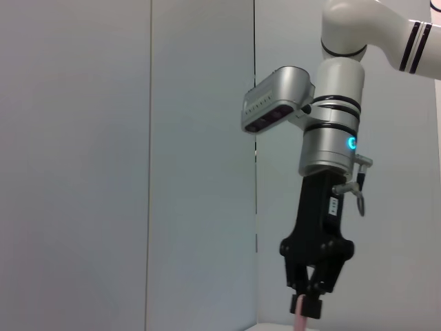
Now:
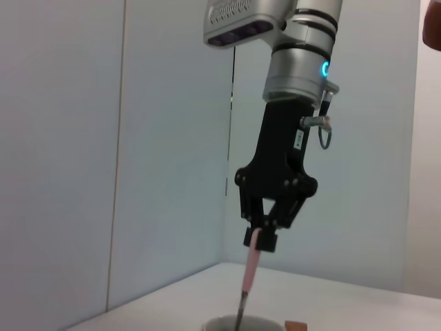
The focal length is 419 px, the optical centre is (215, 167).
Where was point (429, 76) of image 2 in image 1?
out of view
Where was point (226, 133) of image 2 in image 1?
[258, 192]
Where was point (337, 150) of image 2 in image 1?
[372, 204]
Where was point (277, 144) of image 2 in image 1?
[311, 212]
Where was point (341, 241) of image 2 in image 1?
[386, 299]
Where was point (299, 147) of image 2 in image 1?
[334, 213]
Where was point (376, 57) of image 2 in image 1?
[401, 110]
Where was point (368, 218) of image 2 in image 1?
[413, 273]
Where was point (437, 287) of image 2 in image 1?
out of view
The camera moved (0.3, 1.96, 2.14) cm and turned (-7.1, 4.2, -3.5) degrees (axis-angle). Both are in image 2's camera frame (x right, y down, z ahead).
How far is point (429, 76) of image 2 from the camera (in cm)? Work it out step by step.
Same point in image 1: out of view, so can't triangulate
Depth by eye ≈ 144.6 cm
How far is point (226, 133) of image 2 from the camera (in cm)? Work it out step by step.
Same point in image 1: (258, 192)
Lens distortion: small
Without the rotation = (258, 192) rotated by (7.1, -4.2, 3.5) degrees = (227, 142)
Parallax in y = 142 − 133 = 9 px, too small to triangulate
Depth by eye ≈ 100.3 cm
